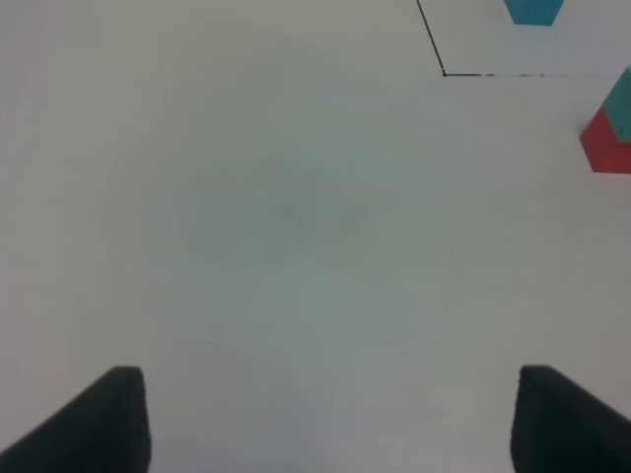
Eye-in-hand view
How much further from the lens than the point at column 285, row 353 is the point at column 162, row 152? Roughly is fine. Answer: 9 cm
how far away is the point at column 443, row 112 from the camera in this shot
Roughly is fine. Answer: 51 cm
how far is the point at column 415, row 402 from the point at column 162, row 152 in real life
Roughly is fine. Answer: 26 cm
What's the distance to the point at column 309, row 334 from the camera position? Roughly is fine. Answer: 38 cm
From this vantage point, how far off is the point at column 55, row 238? Roughly is fine. Answer: 41 cm
what is distance of the point at column 583, row 345 to the camera
Roughly is fine. Answer: 40 cm
The point at column 415, row 402 — depth? Roughly is fine. Answer: 36 cm
Calculate the distance from the point at column 443, row 112 to the point at column 55, row 238. Roughly is fine. Answer: 32 cm
